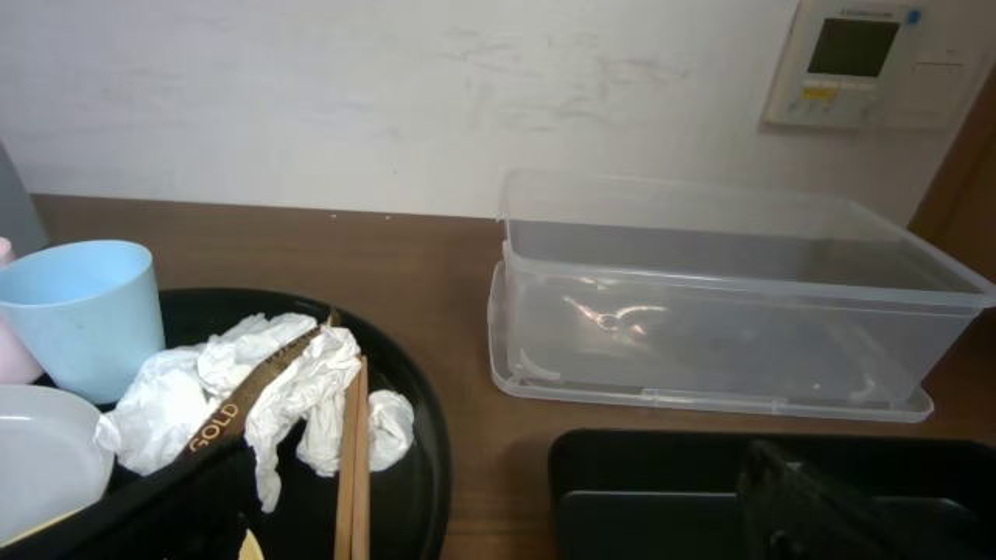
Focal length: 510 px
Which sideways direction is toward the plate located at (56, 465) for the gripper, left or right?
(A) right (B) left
B
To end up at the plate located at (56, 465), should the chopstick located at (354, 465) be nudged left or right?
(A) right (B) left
B
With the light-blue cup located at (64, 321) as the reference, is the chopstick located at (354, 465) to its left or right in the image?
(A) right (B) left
A
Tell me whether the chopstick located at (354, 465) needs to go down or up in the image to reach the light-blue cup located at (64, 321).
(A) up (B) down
A
